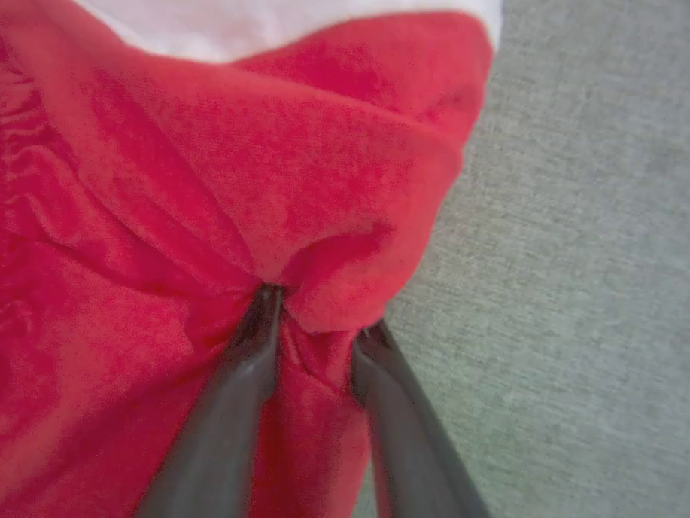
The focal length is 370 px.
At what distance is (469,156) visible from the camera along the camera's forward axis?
100mm

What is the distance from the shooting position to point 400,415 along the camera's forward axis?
0.067m

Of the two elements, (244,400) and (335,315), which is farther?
(335,315)

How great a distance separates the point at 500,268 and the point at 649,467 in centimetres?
6.5

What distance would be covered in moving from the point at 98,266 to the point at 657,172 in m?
0.149

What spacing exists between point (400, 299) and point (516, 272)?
30mm

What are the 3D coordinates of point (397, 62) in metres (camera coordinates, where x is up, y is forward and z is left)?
(0.045, 0.088, -0.012)

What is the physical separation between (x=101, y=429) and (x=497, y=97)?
0.136 meters

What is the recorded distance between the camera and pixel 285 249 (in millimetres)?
95

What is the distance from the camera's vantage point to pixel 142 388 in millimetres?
93

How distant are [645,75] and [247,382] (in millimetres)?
122

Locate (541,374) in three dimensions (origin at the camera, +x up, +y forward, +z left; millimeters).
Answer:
(-30, 101, -50)

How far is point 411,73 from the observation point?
3.52 inches

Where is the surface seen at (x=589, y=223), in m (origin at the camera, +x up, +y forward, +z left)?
(0.009, 0.101, -0.061)

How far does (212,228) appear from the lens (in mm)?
95

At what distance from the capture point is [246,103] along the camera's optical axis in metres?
0.082

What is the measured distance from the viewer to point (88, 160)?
3.69 inches

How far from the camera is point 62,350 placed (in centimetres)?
9.3

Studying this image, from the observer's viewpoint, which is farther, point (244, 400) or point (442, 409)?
point (442, 409)

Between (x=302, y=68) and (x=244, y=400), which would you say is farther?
(x=302, y=68)

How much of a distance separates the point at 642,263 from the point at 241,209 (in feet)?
0.334
